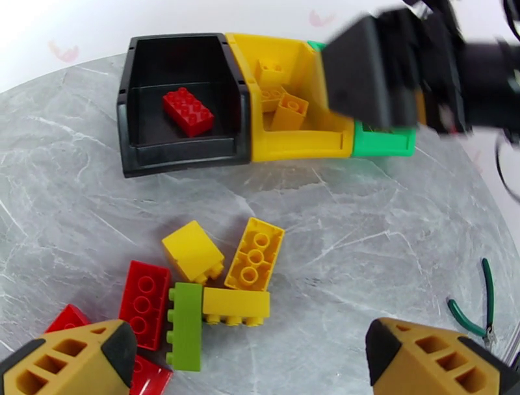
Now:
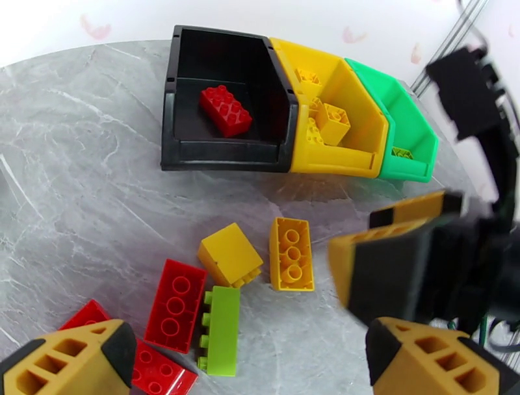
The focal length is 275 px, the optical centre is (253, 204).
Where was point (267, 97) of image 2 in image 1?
[225, 92]
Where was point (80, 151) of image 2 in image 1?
[56, 170]
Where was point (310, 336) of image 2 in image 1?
[286, 328]
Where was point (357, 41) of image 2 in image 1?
[326, 24]
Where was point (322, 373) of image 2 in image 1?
[303, 366]
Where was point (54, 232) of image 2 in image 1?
[37, 247]
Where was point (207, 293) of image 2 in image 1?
[171, 290]
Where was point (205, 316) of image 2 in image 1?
[170, 312]
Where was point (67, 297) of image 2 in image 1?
[52, 305]
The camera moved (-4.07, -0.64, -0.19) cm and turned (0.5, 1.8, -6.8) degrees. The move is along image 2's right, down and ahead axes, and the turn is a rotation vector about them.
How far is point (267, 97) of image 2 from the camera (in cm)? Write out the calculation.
Match in image 1: (225, 92)
Lens distortion: too large to triangulate
Depth ≈ 28.5 cm
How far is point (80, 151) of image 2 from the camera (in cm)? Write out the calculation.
Match in image 1: (56, 170)
Lens distortion: too large to triangulate
Depth ≈ 23.4 cm
